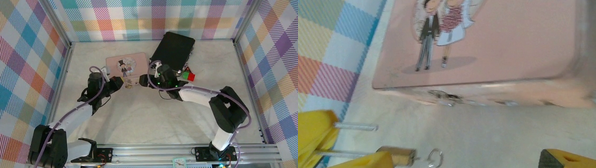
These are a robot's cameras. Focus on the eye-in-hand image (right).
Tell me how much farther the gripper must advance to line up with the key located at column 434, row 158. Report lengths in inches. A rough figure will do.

~5 inches

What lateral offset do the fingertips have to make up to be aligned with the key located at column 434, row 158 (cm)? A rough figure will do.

4 centimetres left

